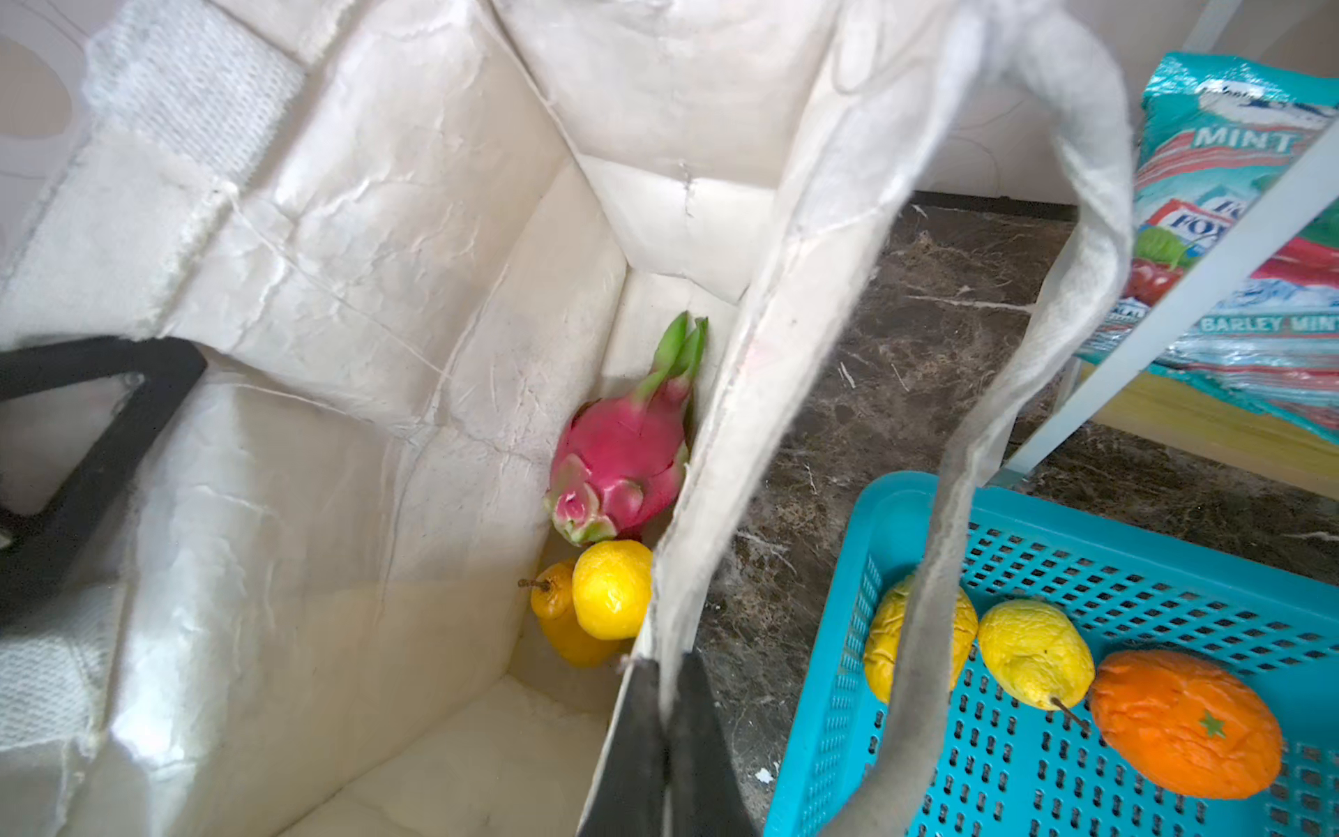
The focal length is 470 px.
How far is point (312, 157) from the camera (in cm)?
14.8
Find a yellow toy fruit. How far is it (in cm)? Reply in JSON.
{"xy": [611, 577], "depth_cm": 26.7}
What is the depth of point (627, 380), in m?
0.377
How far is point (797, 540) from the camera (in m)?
0.372
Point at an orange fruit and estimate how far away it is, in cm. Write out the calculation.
Location: (1178, 716)
Edge pixels: (1165, 788), (1208, 661)
Apparent size = sqrt((1208 - 1165)**2 + (788 - 661)**2) = 134 px
Real size ~ 6.6 cm
Distance = focal length * real size / apparent size = 470 * 6.6 / 134 = 23.1 cm
